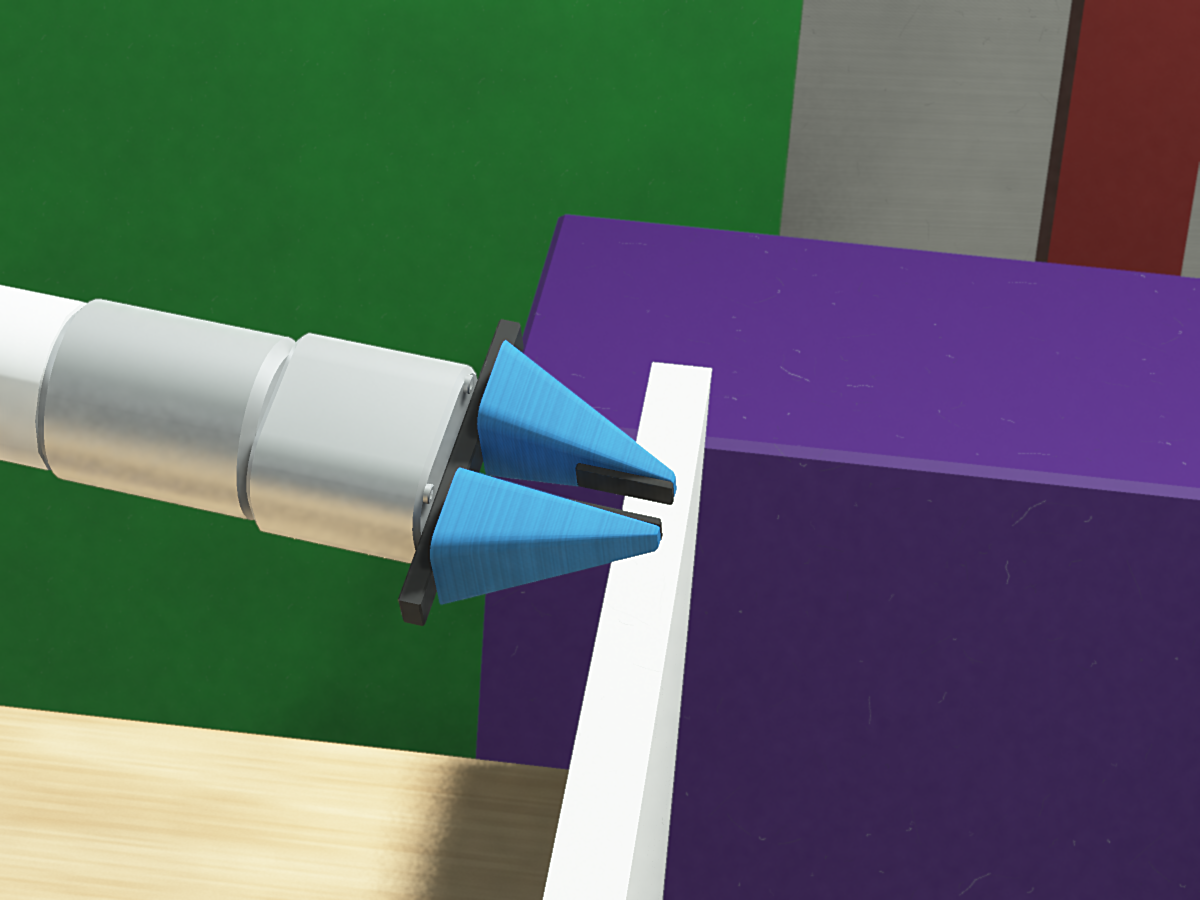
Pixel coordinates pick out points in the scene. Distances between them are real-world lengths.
The vector from the point at (80, 290) to the point at (779, 778) has a length of 61 centimetres.
In this image, the depth of the point at (175, 331) is roughly 80 centimetres.
Relative to the camera, the point at (259, 441) sits at a depth of 78 centimetres.
